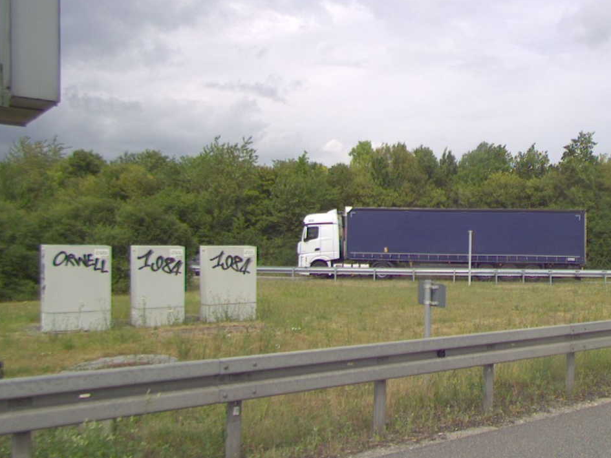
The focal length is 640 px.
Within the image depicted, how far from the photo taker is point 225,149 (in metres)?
56.0

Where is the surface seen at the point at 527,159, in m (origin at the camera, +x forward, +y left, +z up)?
(61.38, -21.98, 6.68)

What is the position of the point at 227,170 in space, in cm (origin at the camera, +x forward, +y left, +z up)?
(5023, 563, 418)

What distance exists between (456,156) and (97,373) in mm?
60326

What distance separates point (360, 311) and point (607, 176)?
33650mm

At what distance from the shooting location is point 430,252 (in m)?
35.5

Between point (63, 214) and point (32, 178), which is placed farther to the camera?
point (32, 178)

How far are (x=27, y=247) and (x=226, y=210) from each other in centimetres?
2441

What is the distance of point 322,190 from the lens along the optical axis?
45617mm

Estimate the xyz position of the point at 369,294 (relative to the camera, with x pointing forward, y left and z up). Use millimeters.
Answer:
(23852, -2424, -2367)

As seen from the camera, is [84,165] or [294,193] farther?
[84,165]

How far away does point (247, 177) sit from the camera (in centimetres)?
5247

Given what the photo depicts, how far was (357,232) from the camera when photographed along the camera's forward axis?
36478 mm

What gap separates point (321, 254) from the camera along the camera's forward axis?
3720cm

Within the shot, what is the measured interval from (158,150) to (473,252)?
57.8 meters

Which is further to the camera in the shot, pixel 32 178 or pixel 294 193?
pixel 32 178

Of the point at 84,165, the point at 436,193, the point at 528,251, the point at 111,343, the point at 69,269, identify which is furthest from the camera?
the point at 84,165

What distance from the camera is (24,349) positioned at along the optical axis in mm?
11264

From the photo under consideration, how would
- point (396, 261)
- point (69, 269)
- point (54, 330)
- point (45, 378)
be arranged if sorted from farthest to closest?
point (396, 261) > point (69, 269) > point (54, 330) > point (45, 378)

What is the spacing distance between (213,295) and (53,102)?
1113 centimetres

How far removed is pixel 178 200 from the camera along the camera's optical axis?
5023cm

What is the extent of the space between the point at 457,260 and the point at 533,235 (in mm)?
4419

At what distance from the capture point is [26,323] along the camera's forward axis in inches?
636
